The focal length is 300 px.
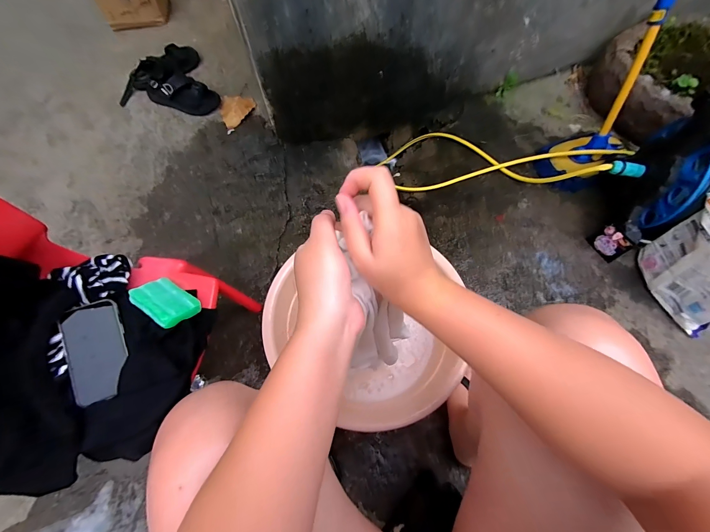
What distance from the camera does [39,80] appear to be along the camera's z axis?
1.02 m

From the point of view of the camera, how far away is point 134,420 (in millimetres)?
422

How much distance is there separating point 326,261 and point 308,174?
811 millimetres

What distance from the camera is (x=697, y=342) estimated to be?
0.69 meters

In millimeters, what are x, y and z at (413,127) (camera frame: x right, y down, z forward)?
(216, -512, 1109)

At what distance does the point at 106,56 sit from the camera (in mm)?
1074

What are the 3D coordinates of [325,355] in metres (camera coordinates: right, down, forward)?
(-0.022, 0.067, 0.225)

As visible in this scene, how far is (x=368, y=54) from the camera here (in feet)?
2.79

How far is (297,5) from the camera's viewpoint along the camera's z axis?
0.71 m

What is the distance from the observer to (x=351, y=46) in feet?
2.68

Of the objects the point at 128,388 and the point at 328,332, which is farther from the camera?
the point at 128,388

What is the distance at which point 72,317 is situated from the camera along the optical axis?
1.483 feet

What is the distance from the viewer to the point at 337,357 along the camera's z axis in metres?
0.23

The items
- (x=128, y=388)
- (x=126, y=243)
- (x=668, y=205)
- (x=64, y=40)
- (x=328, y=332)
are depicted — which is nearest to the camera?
(x=328, y=332)

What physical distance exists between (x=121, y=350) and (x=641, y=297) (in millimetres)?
1115

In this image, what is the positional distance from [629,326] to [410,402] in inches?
22.58

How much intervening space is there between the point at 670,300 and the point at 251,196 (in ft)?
3.73

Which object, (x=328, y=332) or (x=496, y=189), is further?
(x=496, y=189)

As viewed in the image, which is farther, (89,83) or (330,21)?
(89,83)

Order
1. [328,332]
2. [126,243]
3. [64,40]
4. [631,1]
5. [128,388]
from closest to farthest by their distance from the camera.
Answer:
[328,332], [128,388], [126,243], [631,1], [64,40]

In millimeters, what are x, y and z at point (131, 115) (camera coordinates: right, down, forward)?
(-719, -486, 962)

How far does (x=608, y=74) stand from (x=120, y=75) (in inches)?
65.08

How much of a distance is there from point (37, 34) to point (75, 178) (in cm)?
71.7
